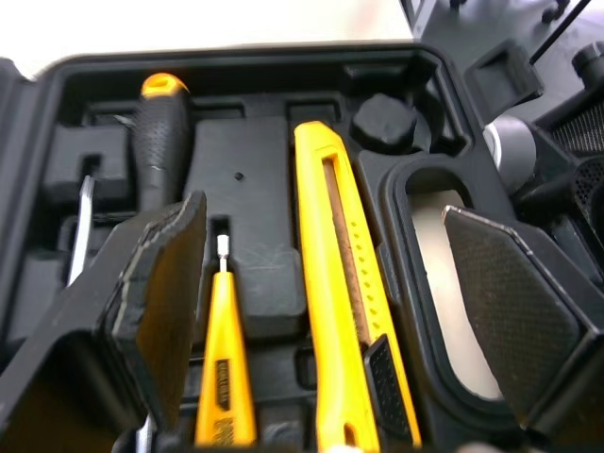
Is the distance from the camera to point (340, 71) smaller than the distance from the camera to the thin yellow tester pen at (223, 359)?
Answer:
No.
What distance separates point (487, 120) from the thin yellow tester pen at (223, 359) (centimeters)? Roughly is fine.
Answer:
Approx. 14 cm.
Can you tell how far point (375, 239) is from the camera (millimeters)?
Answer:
Approx. 141 mm.
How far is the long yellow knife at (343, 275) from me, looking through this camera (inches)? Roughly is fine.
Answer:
Approx. 5 in.
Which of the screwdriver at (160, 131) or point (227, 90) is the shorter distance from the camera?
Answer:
The screwdriver at (160, 131).
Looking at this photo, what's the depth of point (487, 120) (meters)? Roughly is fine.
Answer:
Approx. 0.15 m.
